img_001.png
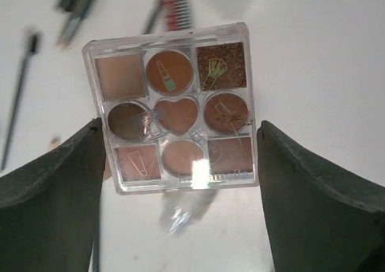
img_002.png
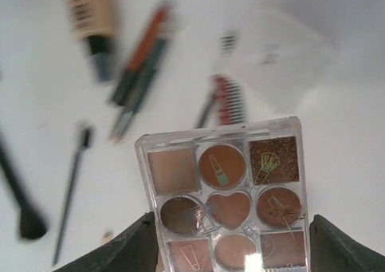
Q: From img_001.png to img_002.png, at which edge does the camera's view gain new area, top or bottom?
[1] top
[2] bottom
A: 1
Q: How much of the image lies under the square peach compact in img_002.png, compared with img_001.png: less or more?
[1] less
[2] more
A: 1
